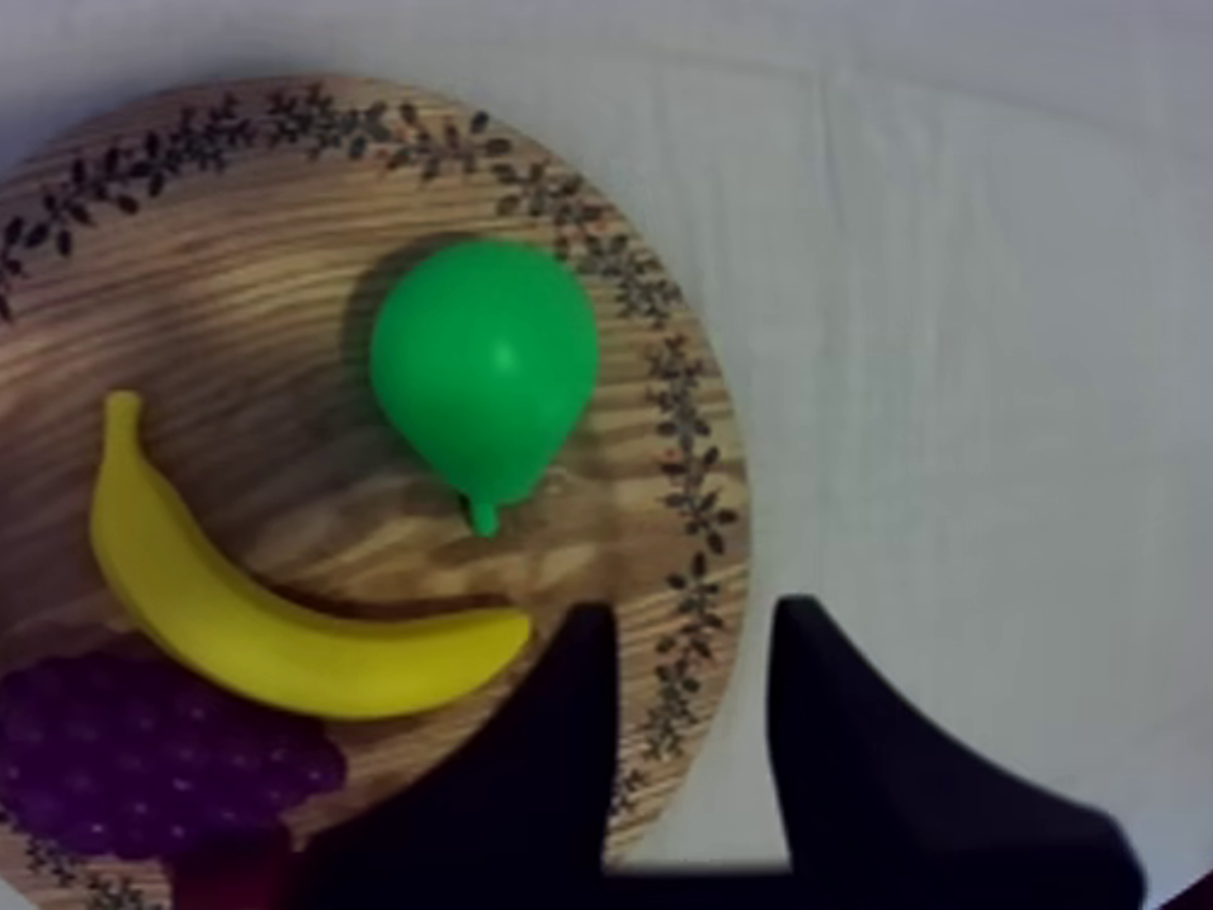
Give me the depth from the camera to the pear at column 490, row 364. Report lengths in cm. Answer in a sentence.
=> From where the picture was taken, the pear at column 490, row 364 is about 26.2 cm away.
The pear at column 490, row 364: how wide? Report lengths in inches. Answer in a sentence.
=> To grasp the pear at column 490, row 364, the gripper must open about 2.7 in.
